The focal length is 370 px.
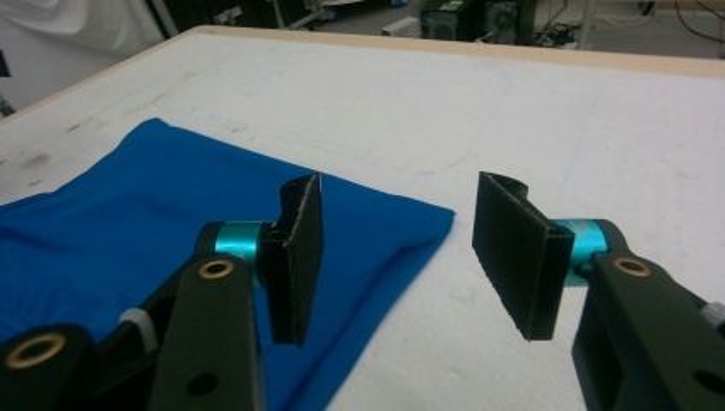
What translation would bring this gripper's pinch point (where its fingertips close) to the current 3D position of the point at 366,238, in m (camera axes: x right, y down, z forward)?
(-0.006, 0.014, 0.118)

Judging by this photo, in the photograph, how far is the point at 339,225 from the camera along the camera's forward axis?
0.799 feet

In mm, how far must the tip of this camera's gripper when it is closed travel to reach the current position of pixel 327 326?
102

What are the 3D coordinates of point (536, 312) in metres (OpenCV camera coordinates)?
(0.038, 0.024, 0.082)

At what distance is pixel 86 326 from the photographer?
222 mm

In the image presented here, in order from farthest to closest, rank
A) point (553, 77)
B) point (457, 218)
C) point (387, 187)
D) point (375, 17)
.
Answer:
point (375, 17) → point (553, 77) → point (387, 187) → point (457, 218)

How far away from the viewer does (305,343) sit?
189 mm

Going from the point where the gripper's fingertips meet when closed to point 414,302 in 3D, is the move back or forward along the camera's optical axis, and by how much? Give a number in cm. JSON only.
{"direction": "forward", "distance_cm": 9.1}

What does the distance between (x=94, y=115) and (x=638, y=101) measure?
0.596 metres

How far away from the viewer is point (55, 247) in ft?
0.928

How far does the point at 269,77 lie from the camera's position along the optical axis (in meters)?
0.462

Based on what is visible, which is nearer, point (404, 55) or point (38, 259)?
point (38, 259)

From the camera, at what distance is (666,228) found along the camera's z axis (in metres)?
0.208

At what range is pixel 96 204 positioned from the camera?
31.6cm

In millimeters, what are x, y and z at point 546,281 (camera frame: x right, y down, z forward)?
(39, 16, 78)

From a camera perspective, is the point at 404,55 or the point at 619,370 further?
the point at 404,55

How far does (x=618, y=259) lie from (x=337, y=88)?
0.372 m

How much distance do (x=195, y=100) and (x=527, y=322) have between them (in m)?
0.467

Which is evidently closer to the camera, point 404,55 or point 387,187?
point 387,187

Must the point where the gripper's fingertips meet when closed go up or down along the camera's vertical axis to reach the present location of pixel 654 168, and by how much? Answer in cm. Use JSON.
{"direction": "up", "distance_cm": 3.0}

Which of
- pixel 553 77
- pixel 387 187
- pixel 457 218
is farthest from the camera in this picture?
pixel 553 77

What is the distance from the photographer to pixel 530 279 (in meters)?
0.080

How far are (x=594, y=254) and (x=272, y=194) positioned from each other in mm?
237

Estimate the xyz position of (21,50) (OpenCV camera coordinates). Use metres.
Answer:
(-1.364, -0.618, 1.482)

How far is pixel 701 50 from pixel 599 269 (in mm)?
2162

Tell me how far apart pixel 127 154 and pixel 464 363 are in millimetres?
362

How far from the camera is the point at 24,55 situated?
4.901ft
